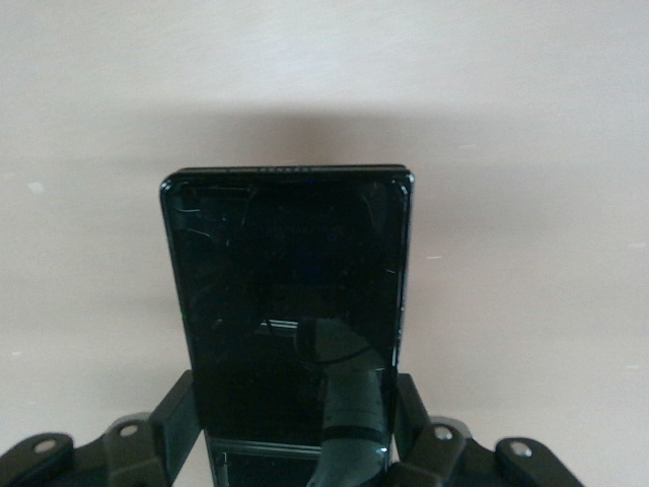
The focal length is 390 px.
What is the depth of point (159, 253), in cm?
21.4
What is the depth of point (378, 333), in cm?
12.1
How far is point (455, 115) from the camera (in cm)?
19.0
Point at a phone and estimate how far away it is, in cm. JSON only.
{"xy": [289, 256], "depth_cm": 11.3}
